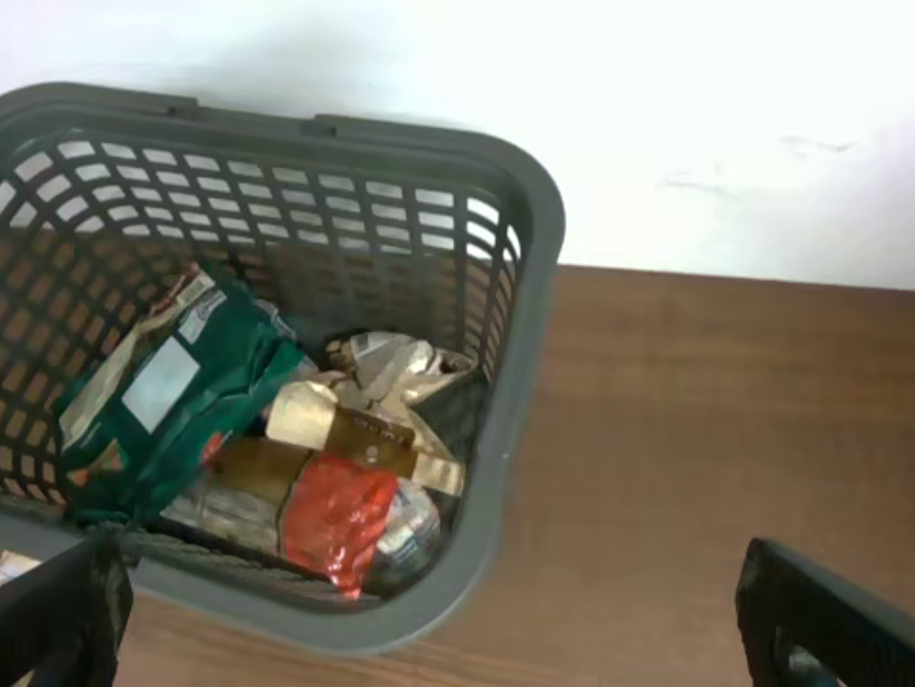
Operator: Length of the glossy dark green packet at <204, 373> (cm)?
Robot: Around 20.2 centimeters
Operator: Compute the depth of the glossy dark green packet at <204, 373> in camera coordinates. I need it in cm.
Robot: Around 43.8 centimeters
